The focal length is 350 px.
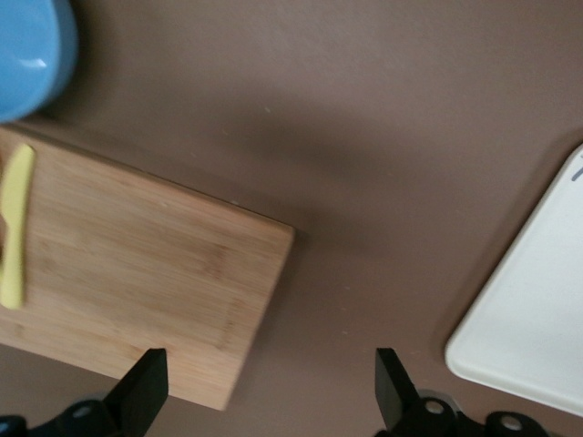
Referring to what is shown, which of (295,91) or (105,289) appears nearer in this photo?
(295,91)

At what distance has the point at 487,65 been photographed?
26.6 centimetres

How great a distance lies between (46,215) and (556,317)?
0.490 m

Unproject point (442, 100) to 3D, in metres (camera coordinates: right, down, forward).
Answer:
(0.117, -0.096, 0.277)

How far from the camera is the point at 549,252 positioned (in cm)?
31.6

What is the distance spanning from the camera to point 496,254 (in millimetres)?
323

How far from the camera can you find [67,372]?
1.330 feet

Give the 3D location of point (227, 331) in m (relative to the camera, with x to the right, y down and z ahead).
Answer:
(-0.068, 0.110, 0.355)

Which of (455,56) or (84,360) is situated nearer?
(455,56)

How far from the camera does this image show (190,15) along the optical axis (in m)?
0.264

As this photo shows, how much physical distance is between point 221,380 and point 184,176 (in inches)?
8.78

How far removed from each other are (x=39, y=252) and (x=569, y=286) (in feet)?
1.642

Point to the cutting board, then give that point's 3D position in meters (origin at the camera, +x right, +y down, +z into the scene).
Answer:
[137,292], at (-0.154, 0.069, 0.343)

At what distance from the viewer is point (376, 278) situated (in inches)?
13.34

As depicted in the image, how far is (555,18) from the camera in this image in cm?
25.3

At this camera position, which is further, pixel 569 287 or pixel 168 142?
pixel 569 287

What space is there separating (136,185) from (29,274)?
0.153 m

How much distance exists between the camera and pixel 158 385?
0.142 metres
